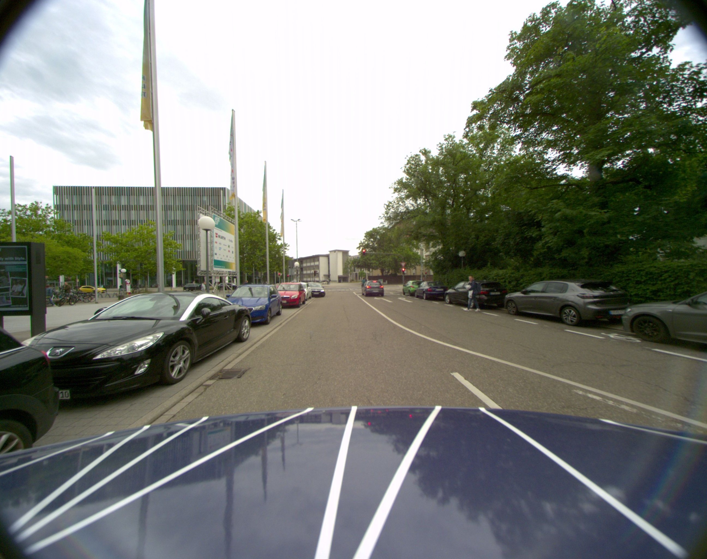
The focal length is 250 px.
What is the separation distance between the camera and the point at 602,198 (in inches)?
456

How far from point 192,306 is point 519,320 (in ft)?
35.3

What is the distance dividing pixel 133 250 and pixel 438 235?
132 ft

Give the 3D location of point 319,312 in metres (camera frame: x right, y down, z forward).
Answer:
(-1.93, 1.62, 13.56)

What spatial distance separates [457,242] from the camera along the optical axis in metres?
24.7

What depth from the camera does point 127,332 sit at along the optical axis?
12.7 ft

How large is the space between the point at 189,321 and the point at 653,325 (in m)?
9.80

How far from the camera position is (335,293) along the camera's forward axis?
32600mm

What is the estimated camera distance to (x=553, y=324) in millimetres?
8767

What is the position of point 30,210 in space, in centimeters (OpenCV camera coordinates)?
(-4314, -952, 3297)

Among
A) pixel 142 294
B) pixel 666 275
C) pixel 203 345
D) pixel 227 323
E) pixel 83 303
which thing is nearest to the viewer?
pixel 203 345

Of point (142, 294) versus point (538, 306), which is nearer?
point (538, 306)

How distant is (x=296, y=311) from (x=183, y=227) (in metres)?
72.6

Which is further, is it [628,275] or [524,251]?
[524,251]

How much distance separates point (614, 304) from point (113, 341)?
11647mm

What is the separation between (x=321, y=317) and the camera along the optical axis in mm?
11557

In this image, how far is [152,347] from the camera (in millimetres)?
3505

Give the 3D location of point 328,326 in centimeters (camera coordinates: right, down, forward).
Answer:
(-97, 163, 924)

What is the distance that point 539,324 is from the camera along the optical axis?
8.48m

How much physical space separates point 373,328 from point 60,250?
2990 centimetres

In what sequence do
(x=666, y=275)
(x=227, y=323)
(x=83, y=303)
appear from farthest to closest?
1. (x=83, y=303)
2. (x=666, y=275)
3. (x=227, y=323)

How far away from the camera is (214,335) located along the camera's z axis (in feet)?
16.1

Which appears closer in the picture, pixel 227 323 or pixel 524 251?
pixel 227 323
